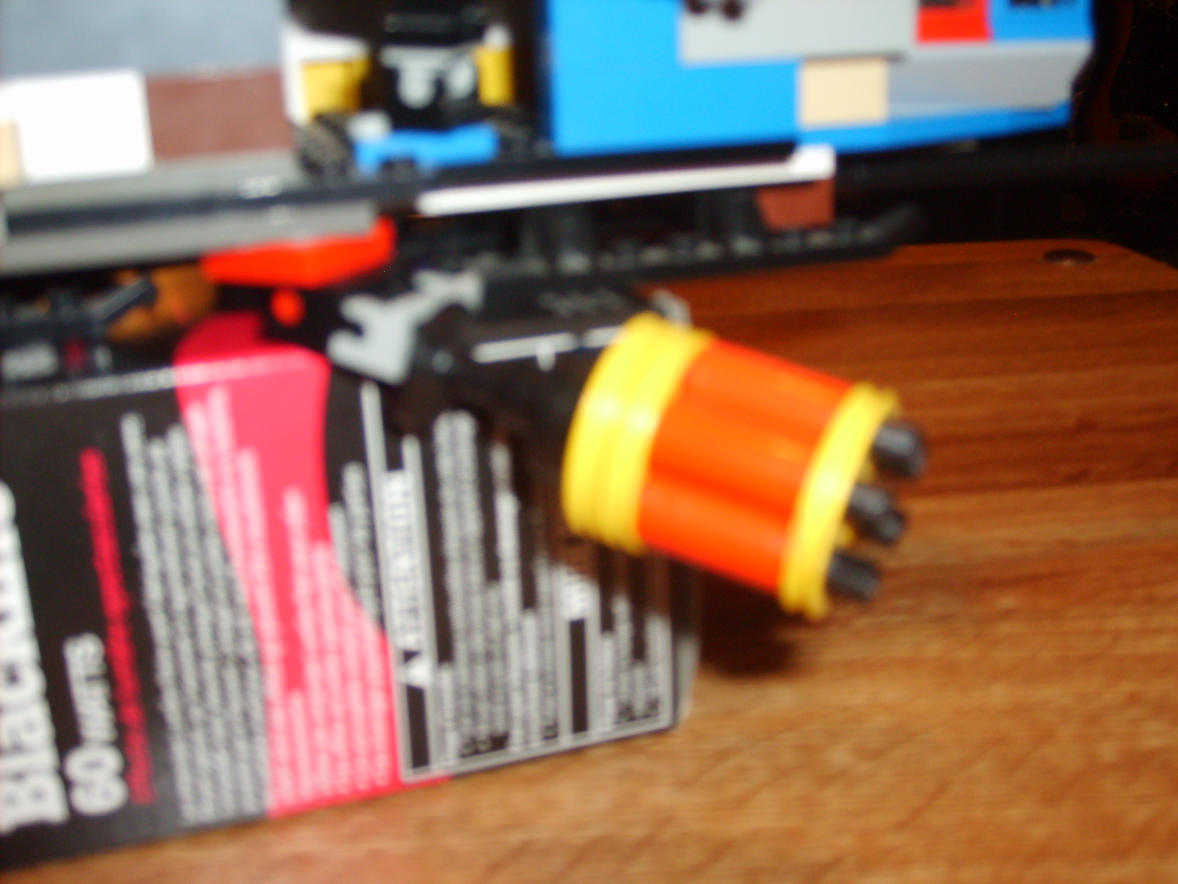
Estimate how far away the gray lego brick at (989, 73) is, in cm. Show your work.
Edge pixels: (888, 77), (1083, 64)
Physical size ≈ 2.5 cm
Size in pixels = √((1083 − 888)² + (77 − 64)²) = 195 px
Focal length ≈ 1460 px
Distance from the camera = focal length × physical size / size in pixels = 1460 × 2.5 / 195 = 18.7 cm
